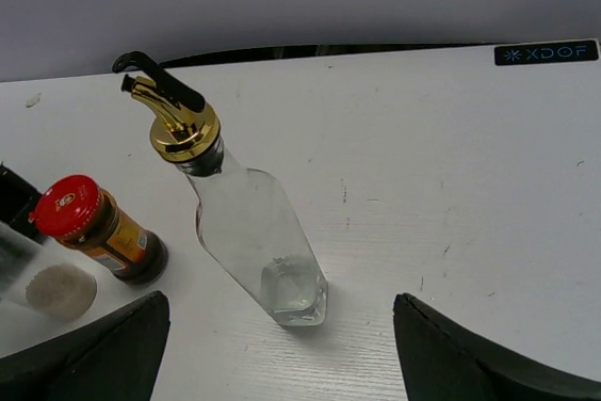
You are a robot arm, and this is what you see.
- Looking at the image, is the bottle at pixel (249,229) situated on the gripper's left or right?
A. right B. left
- B. left
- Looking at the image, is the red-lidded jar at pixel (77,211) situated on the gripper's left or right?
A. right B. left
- B. left
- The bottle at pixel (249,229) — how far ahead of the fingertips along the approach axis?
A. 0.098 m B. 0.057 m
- A. 0.098 m
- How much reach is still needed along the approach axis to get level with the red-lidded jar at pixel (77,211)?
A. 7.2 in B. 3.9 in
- A. 7.2 in
